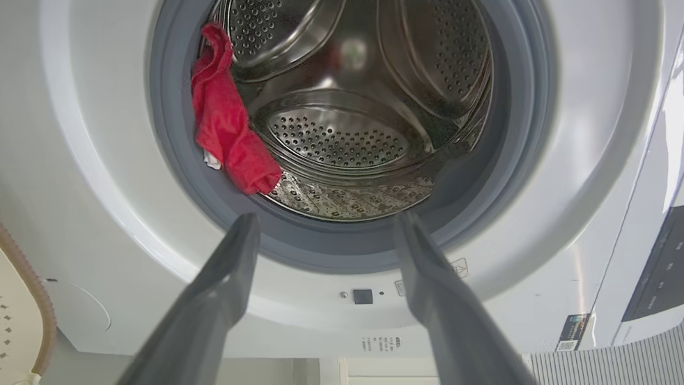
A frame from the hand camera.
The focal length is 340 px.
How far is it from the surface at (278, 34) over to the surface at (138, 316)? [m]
That's roughly 0.513 metres.
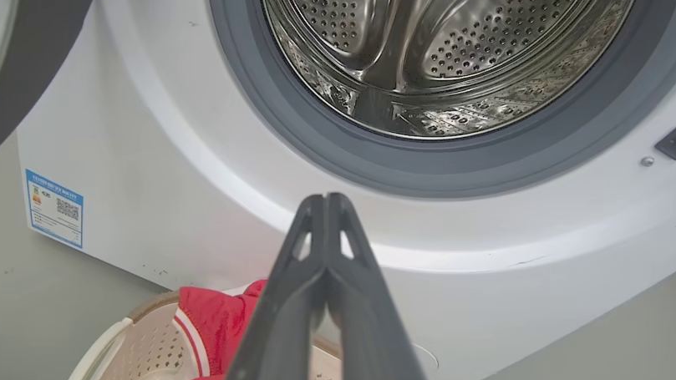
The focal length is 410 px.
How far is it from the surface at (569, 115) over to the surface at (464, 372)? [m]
That's roughly 0.358 metres.
